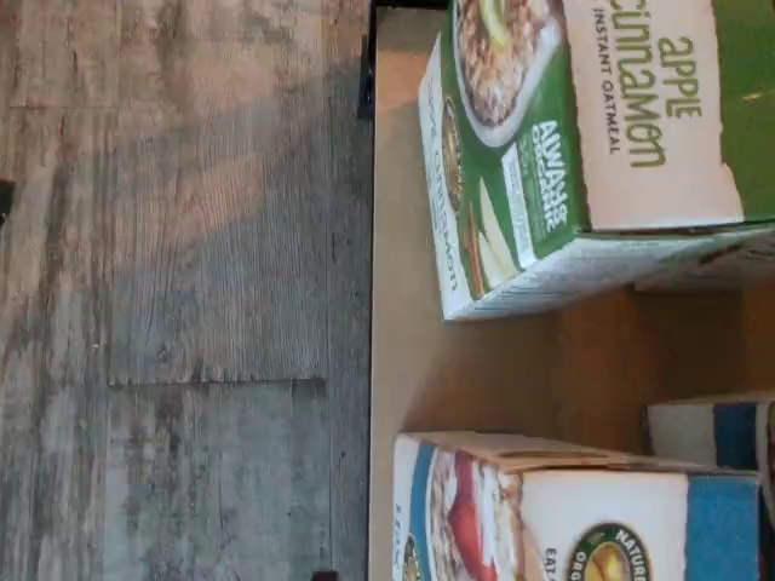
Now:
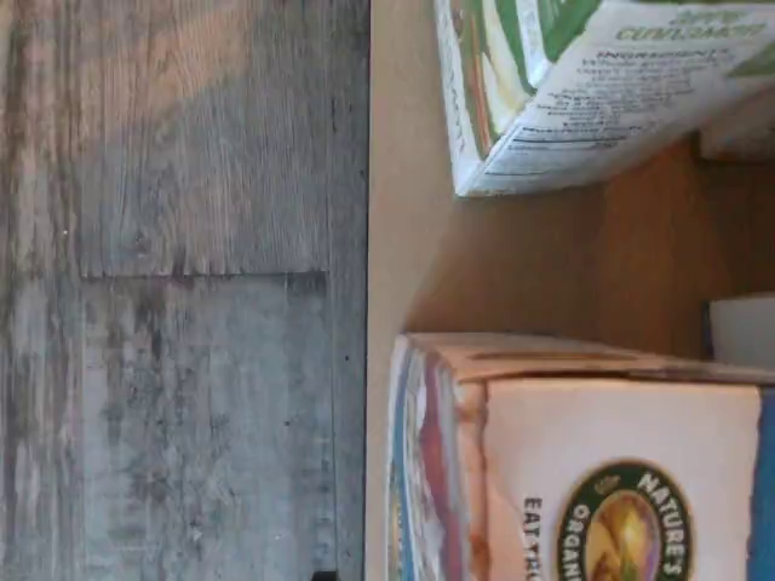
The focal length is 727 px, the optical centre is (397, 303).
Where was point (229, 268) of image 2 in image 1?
[241, 375]
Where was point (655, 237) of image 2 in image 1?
[602, 354]
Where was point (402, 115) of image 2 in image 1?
[400, 255]
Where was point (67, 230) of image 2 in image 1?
[97, 344]
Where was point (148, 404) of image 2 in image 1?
[164, 499]
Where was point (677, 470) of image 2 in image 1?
[639, 528]
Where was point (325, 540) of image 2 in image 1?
out of view
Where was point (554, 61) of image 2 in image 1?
[540, 258]
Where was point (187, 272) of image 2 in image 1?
[203, 380]
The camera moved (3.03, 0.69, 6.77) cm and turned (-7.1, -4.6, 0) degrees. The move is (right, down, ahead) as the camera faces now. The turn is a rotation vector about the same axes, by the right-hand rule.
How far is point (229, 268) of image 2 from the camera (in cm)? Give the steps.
Same point in image 1: (241, 375)
Lens distortion: small
Corrected for the turn = (241, 375) rotated by (7.1, 4.6, 0) degrees = (302, 284)
Disparity in x = 302 - 229 = 73 px
Pixels from centre = 302 - 397 = -95 px
Depth = (focal length * move right - pixels from centre * move ahead) / disparity = (727 * 3.03 - (-95) * 6.77) / 73 = (2202.81 - (-643.15)) / 73 = 2845.96 / 73 = 39.0 cm
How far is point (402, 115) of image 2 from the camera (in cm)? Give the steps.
Same point in image 1: (400, 255)
Lens distortion: small
Corrected for the turn = (400, 255) rotated by (7.1, 4.6, 0) degrees = (459, 163)
Disparity in x = 459 - 402 = 57 px
Pixels from centre = 459 - 397 = 62 px
Depth = (focal length * move right - pixels from centre * move ahead) / disparity = (727 * 3.03 - 62 * 6.77) / 57 = (2202.81 - 419.74) / 57 = 1783.07 / 57 = 31.3 cm
